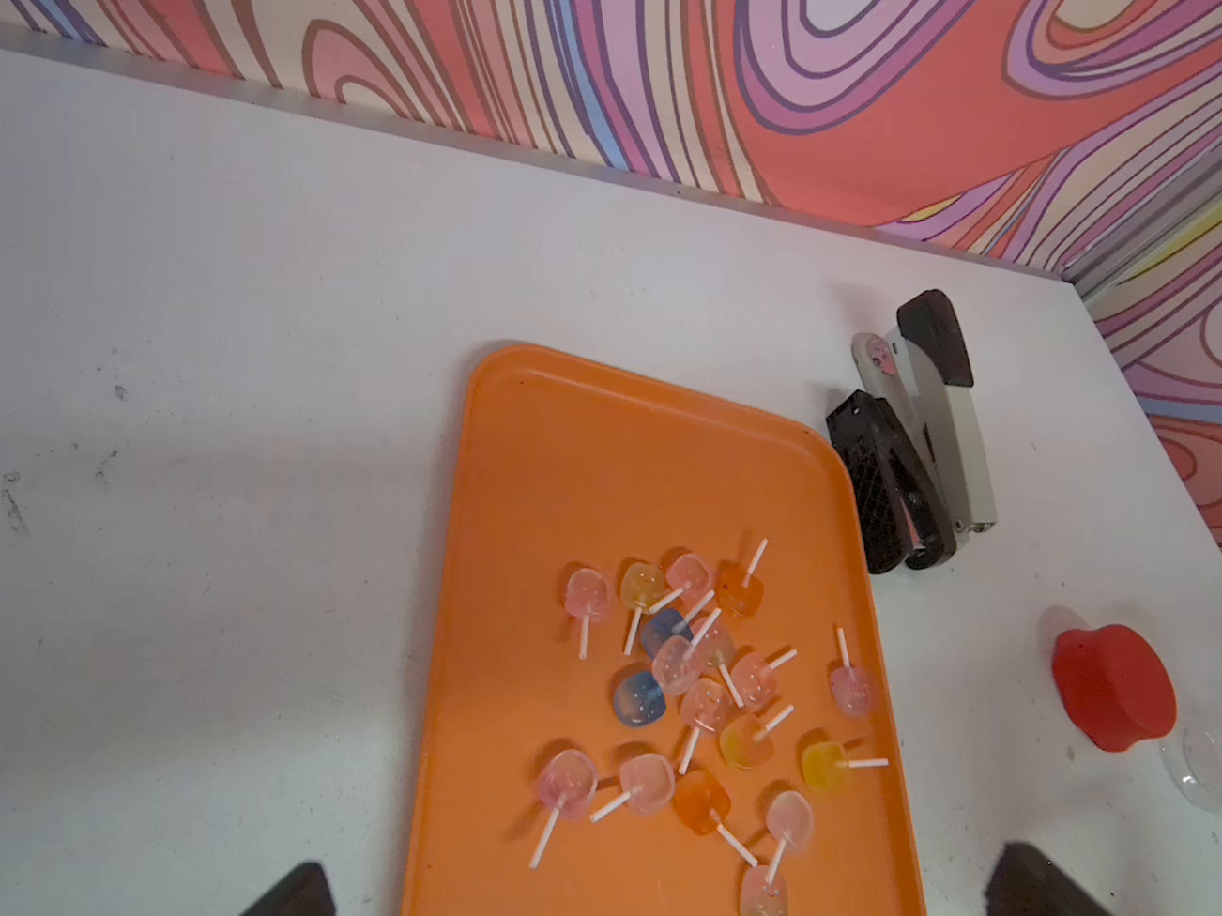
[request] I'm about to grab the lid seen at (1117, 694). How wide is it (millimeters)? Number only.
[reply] 70
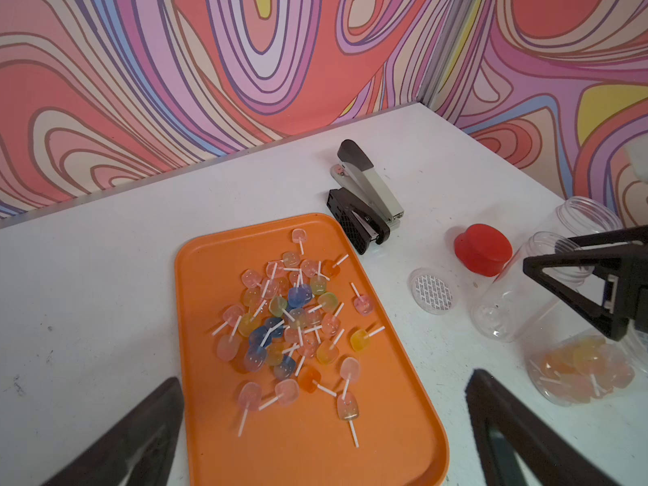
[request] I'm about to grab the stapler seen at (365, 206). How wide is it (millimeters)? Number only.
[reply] 90
